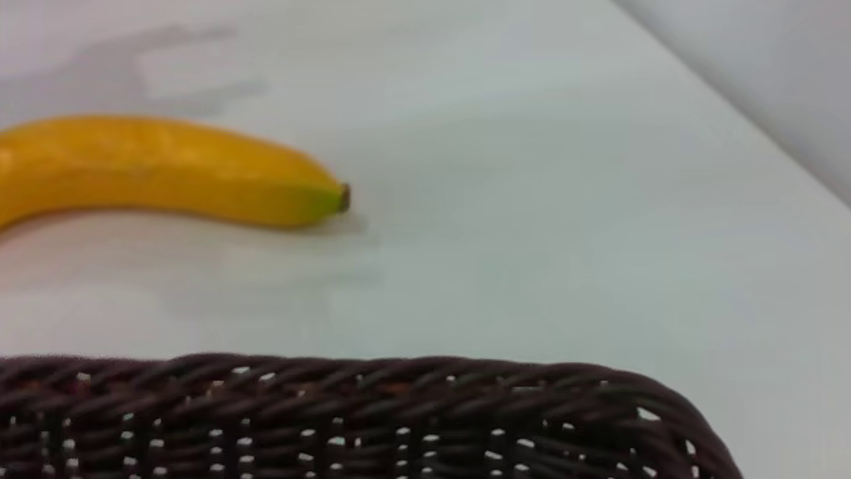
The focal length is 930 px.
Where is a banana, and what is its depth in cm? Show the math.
Position in the image: (82, 163)
Edges: (170, 121), (170, 211)
Apparent size = 211 − 121 = 90 px
Real size ≈ 4.1 cm
Distance = focal length × real size ÷ apparent size = 930 × 4.1 ÷ 90 = 42.4 cm
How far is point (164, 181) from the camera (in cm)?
42.3
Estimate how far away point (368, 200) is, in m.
0.447
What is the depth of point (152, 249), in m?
0.417
